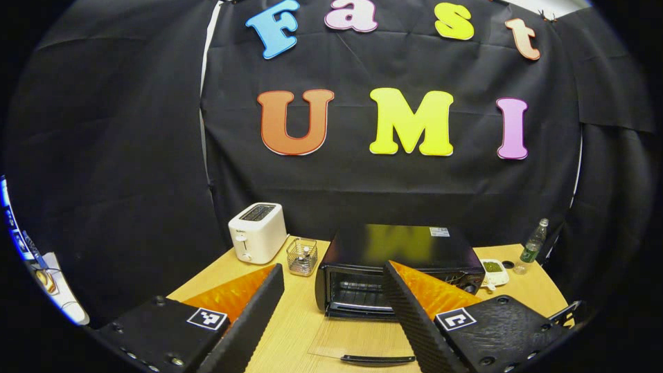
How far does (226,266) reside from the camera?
567 millimetres

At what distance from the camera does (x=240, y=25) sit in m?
0.65

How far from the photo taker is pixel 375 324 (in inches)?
15.05

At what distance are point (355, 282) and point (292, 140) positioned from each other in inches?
23.28

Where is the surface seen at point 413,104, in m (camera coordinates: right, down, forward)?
(0.292, -0.332, 0.702)

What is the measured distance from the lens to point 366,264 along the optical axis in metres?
0.36

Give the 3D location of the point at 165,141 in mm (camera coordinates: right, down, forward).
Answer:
(-614, -174, 628)

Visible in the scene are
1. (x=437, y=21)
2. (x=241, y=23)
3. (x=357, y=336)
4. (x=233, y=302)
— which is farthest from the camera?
(x=241, y=23)

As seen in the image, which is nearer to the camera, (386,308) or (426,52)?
(386,308)

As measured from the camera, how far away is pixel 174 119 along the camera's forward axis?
642 mm

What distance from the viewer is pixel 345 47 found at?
668mm

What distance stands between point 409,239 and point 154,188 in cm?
83.8

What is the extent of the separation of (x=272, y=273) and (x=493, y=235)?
962 mm

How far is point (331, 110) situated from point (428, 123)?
35.7 centimetres

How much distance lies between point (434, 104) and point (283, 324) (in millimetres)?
877

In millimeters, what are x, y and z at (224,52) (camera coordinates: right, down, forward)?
(-459, -628, 685)

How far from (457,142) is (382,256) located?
58.9cm

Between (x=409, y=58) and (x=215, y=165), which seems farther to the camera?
(x=215, y=165)

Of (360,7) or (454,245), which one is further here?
(360,7)

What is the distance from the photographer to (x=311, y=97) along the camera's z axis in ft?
2.45

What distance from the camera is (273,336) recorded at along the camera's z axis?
34.5 centimetres

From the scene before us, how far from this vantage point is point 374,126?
2.445 ft

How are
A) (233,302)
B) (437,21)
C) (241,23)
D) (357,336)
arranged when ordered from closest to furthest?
1. (233,302)
2. (357,336)
3. (437,21)
4. (241,23)
